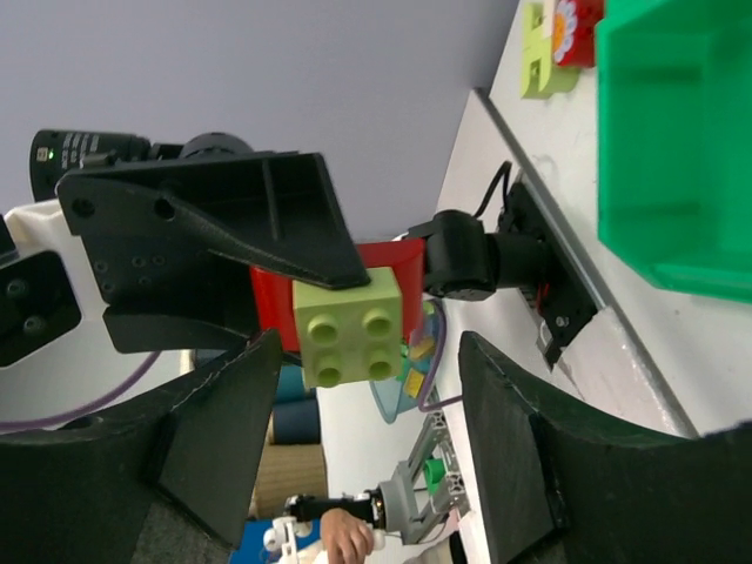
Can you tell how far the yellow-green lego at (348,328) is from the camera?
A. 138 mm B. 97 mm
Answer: A
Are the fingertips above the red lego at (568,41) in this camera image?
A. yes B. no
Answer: B
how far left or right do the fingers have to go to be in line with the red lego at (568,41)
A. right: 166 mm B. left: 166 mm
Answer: A
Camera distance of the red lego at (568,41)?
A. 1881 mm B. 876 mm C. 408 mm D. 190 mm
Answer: C
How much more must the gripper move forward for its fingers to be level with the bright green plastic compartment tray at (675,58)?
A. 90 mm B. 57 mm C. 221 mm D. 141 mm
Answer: C
